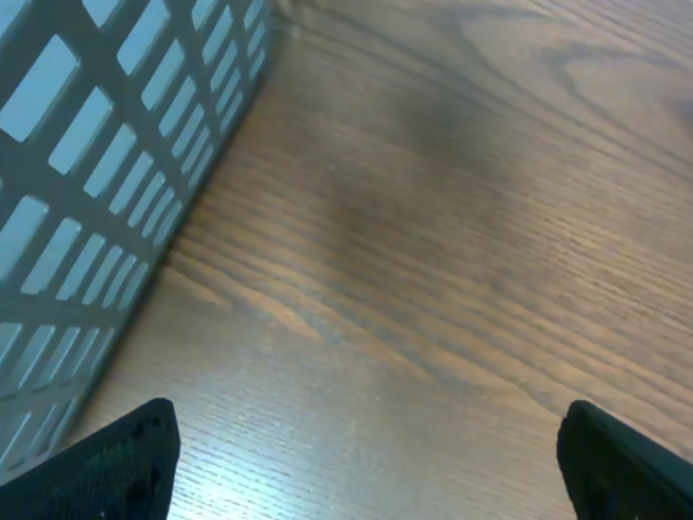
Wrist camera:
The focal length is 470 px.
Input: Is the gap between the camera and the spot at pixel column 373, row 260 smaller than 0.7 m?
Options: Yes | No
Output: Yes
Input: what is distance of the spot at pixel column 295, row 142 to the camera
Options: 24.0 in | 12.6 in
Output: 12.6 in
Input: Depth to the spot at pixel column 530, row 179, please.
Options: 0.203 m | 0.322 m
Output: 0.322 m
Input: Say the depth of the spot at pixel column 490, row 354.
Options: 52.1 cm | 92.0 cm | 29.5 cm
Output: 29.5 cm
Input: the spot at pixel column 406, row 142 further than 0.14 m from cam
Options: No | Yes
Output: Yes
